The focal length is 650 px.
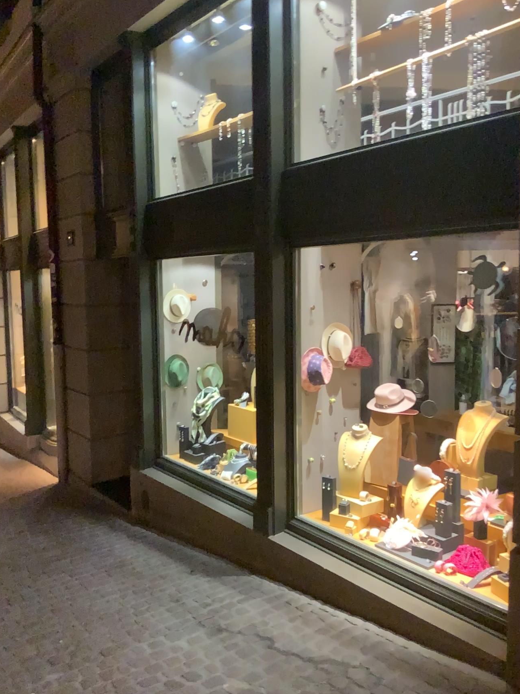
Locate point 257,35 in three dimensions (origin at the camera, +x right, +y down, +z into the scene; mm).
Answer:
(-18, -1942, 4012)

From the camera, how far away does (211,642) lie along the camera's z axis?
11.1 ft

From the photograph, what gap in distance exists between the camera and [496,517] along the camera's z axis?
3.89 m

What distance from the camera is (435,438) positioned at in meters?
4.71

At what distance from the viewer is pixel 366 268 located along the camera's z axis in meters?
4.60

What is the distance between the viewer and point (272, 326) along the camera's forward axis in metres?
4.25

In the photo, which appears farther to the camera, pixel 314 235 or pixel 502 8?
pixel 314 235

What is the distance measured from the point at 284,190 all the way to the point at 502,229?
5.03 ft

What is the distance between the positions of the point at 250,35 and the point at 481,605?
11.6 ft

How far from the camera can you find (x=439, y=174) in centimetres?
317

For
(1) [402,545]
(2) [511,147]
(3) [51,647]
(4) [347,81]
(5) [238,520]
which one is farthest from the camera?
(5) [238,520]

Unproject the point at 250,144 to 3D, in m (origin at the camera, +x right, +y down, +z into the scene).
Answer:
(-0.06, -1.31, 4.16)

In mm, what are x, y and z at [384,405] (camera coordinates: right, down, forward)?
(862, 404, 4499)

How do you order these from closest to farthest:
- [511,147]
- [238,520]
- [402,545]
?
[511,147], [402,545], [238,520]

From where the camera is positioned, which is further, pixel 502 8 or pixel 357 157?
pixel 357 157

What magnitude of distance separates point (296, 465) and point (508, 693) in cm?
197

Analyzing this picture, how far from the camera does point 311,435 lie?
4.50m

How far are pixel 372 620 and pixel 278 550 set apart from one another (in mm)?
881

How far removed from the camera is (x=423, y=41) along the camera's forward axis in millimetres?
3668

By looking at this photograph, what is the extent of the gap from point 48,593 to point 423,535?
2388 mm

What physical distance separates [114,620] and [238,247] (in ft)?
8.56

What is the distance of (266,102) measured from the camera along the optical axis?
406 centimetres

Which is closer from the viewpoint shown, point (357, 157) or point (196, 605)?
point (357, 157)
